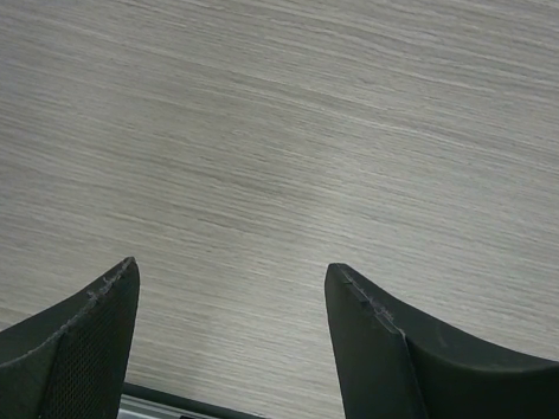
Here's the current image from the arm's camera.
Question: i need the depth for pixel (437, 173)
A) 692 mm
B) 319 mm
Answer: B

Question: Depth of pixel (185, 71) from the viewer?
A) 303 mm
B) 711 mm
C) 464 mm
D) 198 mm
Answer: A

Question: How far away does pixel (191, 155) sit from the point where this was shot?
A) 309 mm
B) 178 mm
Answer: A

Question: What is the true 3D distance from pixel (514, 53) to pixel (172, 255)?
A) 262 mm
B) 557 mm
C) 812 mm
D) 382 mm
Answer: A

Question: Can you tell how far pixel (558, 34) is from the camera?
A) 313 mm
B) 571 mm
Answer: A

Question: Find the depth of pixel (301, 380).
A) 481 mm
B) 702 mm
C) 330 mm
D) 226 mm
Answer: C

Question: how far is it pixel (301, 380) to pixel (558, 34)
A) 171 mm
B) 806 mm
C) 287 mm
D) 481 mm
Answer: C

